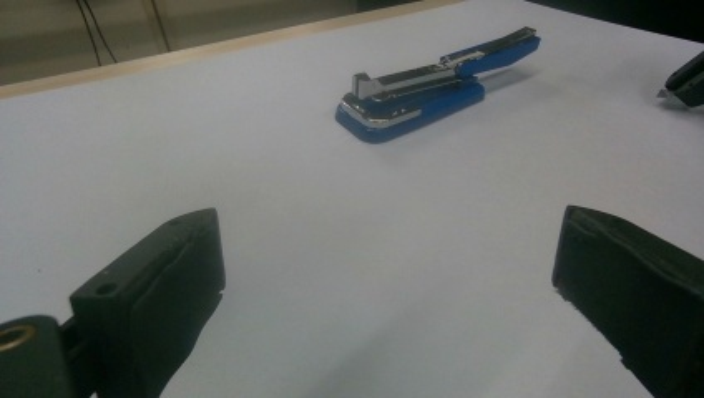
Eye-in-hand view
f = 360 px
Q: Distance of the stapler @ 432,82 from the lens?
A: 11.6 in
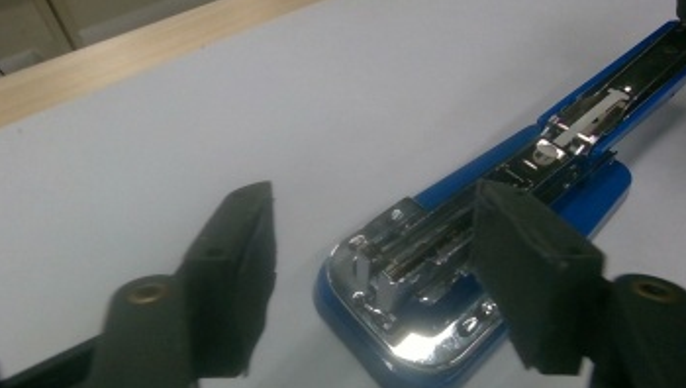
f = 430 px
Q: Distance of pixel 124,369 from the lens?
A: 2.0 in
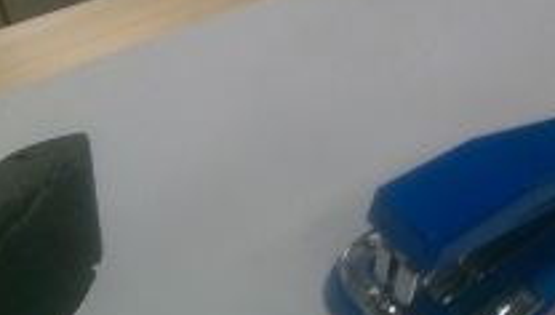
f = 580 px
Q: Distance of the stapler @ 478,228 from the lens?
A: 6.1 in
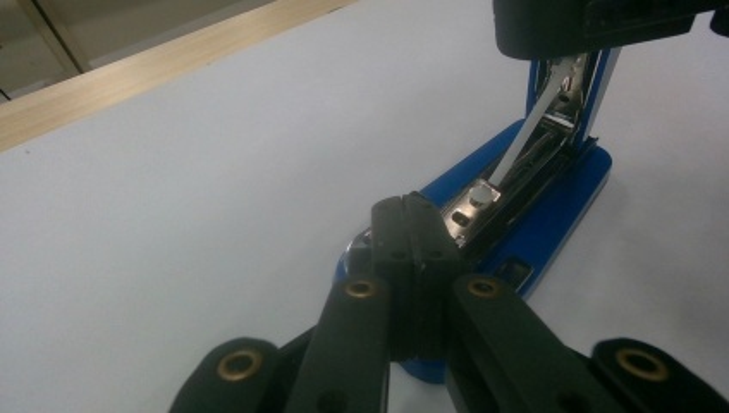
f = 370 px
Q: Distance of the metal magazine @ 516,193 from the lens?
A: 5.2 in
